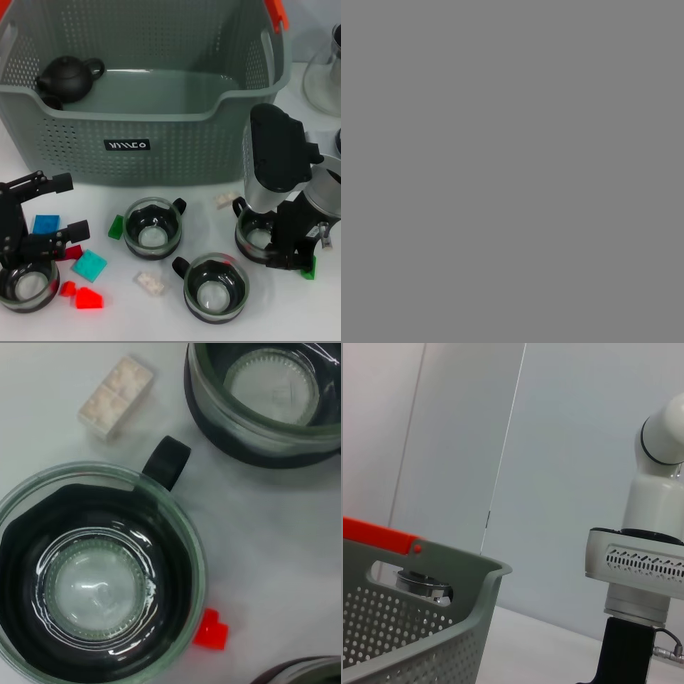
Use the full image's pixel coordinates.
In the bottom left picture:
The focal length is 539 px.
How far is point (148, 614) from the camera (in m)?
0.207
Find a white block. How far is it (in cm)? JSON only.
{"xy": [114, 396], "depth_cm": 22.9}
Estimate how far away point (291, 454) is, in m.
0.198
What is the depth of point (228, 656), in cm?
21.2
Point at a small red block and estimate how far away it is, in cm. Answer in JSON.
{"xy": [211, 630], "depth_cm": 20.6}
